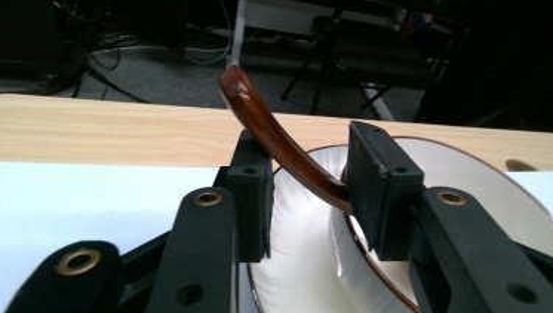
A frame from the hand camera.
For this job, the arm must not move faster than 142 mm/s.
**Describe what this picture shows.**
A black two-jaw gripper is positioned around a shiny curved handle above white dishes on a light wooden table, with a chair and cables in the dark background.

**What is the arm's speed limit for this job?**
The speed limit is 142 mm/s.

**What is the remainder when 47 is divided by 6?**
The remainder is 5.

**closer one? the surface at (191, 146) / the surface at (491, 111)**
the surface at (191, 146)

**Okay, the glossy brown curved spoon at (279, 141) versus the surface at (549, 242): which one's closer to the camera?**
the glossy brown curved spoon at (279, 141)

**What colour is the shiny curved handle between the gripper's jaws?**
The curved handle is reddish brown.

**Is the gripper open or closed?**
The gripper is open, with a clear gap between its jaws.

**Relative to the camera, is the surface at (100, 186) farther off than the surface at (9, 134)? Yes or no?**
no

